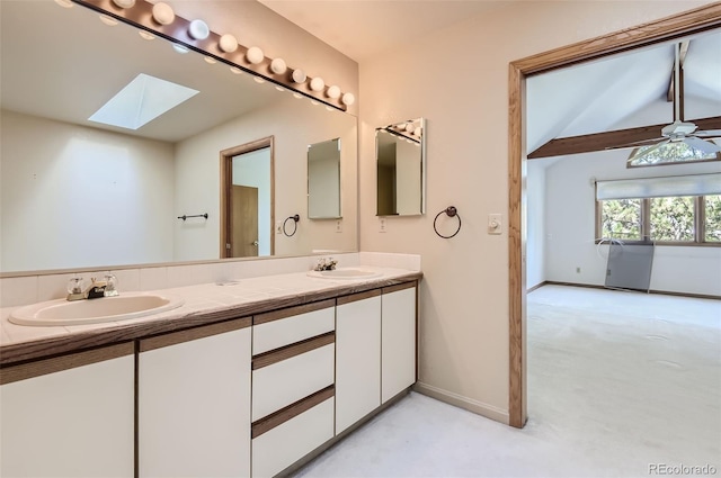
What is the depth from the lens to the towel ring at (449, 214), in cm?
206.8
